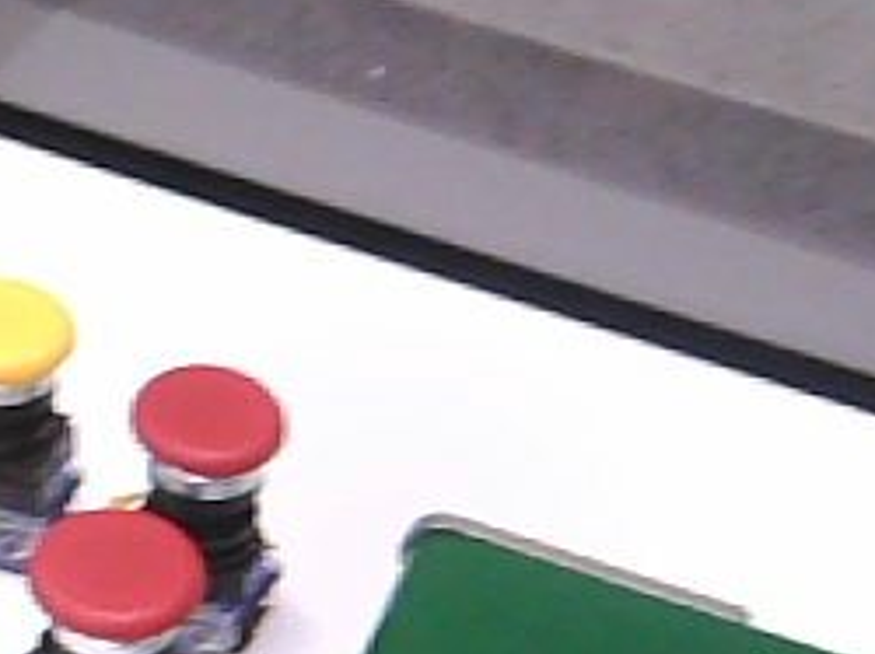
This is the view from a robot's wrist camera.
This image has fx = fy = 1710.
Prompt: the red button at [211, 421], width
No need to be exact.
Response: 35 mm

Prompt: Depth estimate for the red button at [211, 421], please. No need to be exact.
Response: 413 mm

